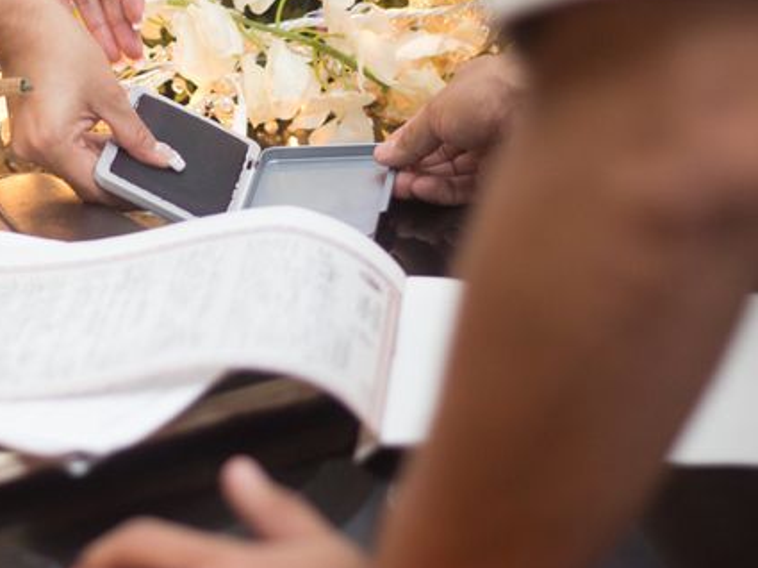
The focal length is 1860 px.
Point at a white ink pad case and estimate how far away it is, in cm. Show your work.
Location: (245, 172)
Endpoints: (102, 154), (391, 190)
Apparent size = √((391 - 102)² + (190 - 154)²) = 291 px
Real size ≈ 15.7 cm
Distance = focal length × real size / apparent size = 1860 × 15.7 / 291 = 100.4 cm
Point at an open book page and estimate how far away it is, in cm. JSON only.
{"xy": [91, 322], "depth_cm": 82.8}
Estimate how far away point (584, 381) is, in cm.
60.4
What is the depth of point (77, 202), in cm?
100.0
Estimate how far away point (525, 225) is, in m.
0.601
